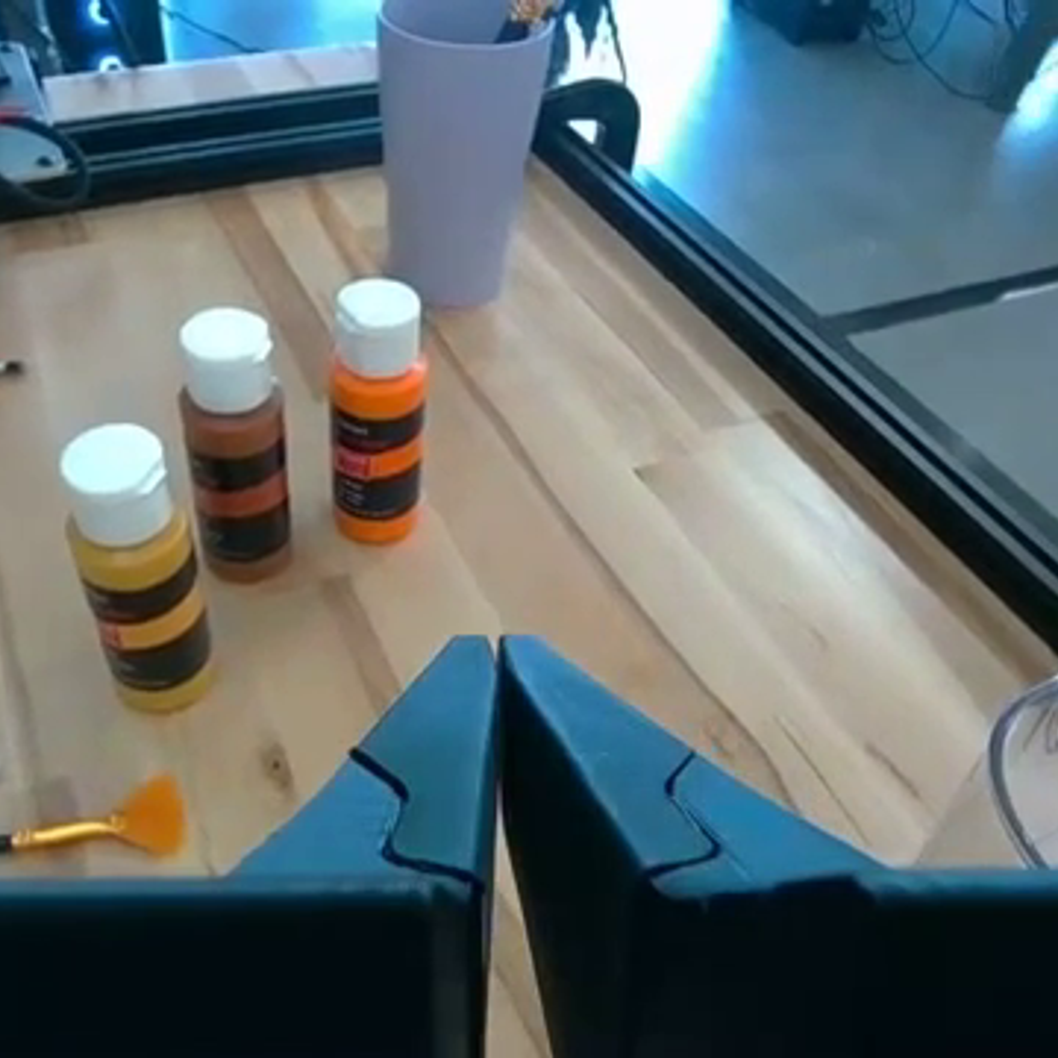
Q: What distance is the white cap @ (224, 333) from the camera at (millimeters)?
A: Around 290 millimeters.
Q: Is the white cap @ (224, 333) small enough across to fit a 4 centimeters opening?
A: Yes.
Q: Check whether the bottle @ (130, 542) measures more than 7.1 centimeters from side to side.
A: No.
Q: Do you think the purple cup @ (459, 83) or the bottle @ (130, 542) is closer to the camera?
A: The bottle.
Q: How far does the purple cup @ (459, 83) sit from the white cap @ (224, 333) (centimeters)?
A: Around 18.0 centimeters.
